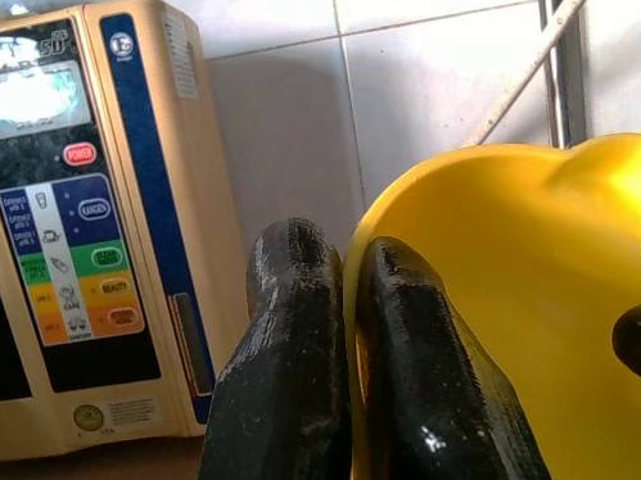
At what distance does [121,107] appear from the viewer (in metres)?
0.290

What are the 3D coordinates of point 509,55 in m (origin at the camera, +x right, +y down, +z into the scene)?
(0.159, -0.157, 0.437)

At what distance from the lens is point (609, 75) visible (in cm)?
43.2

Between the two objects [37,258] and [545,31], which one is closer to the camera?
[37,258]

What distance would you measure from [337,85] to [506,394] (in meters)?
0.416

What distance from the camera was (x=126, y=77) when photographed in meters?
0.287

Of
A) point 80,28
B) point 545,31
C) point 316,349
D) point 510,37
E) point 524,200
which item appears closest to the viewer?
point 316,349

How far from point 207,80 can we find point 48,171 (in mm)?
137

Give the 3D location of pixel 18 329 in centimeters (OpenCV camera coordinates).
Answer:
(-18.7, 5.5, 31.4)

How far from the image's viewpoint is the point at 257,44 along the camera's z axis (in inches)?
17.65

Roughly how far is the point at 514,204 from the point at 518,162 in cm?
1.4

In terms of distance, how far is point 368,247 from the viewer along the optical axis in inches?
3.96

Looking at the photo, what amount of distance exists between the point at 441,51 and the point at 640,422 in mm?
367

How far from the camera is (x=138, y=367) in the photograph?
0.319m

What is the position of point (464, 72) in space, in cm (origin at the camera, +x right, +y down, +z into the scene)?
(12.2, -14.4, 44.2)

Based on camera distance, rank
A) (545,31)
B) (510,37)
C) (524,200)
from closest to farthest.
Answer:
(524,200) < (545,31) < (510,37)

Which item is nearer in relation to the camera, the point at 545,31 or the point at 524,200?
the point at 524,200

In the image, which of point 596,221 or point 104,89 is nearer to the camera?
point 596,221

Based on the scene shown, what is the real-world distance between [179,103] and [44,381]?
194 millimetres

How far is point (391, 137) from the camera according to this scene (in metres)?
0.454

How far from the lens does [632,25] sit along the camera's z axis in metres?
0.425

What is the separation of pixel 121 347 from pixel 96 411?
48mm

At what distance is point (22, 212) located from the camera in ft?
0.985
